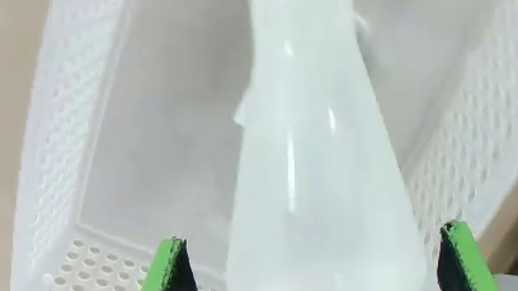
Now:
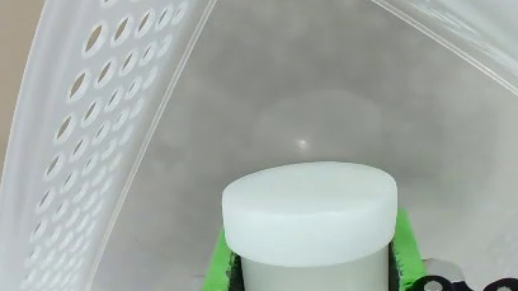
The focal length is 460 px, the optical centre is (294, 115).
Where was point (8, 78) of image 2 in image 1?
out of view
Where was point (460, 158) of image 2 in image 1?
out of view
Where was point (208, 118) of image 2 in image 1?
out of view
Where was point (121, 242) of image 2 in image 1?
[150, 87]
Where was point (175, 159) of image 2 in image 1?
out of view
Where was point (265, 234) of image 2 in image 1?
out of view
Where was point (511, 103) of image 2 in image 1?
out of view
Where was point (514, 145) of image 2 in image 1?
out of view
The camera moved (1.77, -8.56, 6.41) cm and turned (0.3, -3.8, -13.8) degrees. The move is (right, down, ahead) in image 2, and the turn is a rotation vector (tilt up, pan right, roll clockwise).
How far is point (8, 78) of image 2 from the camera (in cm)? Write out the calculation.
In image 1: out of view, so can't triangulate
Estimated depth ≈ 16.3 cm
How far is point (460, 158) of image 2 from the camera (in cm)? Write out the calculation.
In image 1: out of view, so can't triangulate
Estimated depth ≈ 15.9 cm
